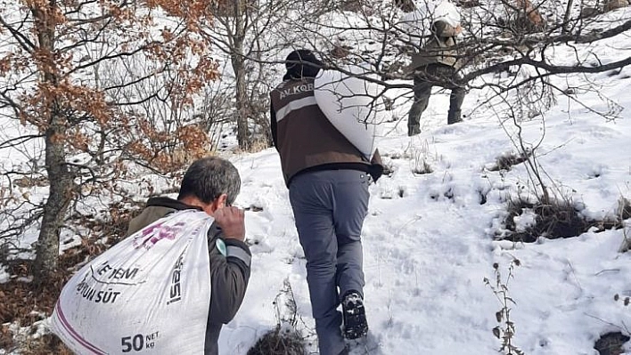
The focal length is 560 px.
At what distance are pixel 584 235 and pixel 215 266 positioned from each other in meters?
2.80

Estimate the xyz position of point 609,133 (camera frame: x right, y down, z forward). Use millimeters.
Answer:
(2598, -394, 4988)

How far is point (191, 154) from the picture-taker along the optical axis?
495cm

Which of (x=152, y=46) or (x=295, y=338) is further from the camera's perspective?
(x=152, y=46)

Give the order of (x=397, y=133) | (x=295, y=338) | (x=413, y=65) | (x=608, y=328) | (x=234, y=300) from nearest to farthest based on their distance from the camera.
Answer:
1. (x=234, y=300)
2. (x=608, y=328)
3. (x=295, y=338)
4. (x=413, y=65)
5. (x=397, y=133)

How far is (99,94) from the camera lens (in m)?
4.44

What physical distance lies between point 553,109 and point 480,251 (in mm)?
3325

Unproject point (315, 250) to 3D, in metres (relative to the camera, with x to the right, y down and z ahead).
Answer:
(0.00, 0.41, 3.19)

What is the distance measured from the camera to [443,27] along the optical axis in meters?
5.26

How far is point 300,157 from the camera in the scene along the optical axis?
322 cm

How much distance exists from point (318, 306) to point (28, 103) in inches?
114

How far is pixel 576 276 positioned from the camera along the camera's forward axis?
3.44 metres

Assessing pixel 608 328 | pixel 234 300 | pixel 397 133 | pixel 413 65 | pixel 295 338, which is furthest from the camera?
pixel 397 133

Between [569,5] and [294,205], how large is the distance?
175 centimetres

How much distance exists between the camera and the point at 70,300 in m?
1.86

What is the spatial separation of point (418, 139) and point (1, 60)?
13.4 ft

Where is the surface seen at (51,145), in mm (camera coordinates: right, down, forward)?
(-2433, -295, 5191)

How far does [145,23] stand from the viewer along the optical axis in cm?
479

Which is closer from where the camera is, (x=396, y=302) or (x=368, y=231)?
(x=396, y=302)

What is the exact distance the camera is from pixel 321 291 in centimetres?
318

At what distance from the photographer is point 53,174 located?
17.0 feet

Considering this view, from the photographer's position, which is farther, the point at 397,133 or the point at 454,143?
the point at 397,133

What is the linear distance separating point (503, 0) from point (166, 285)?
2.08m
